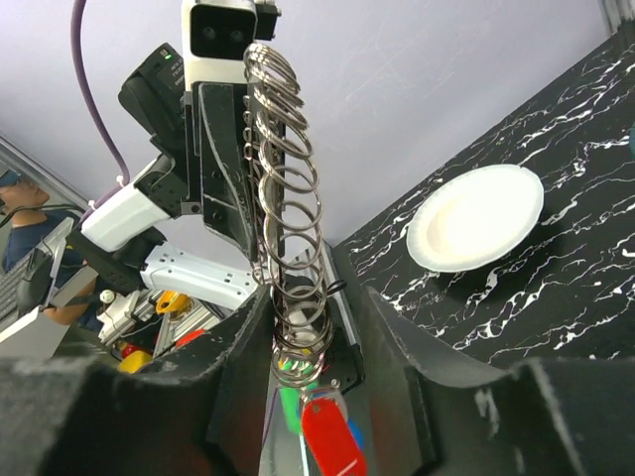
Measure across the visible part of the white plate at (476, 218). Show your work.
Real size ≈ 20.4 cm
Edge pixels: (408, 252), (541, 186)
Apparent size = sqrt((541 - 408)^2 + (252 - 186)^2) = 148 px
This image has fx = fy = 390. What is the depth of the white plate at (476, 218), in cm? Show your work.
Distance = focal length * real size / apparent size = 390 * 20.4 / 148 = 53.8 cm
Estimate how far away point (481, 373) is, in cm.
3.9
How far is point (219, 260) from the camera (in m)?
0.88
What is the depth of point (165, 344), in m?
1.07
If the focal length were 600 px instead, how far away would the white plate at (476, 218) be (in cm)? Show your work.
Distance = focal length * real size / apparent size = 600 * 20.4 / 148 = 82.7 cm
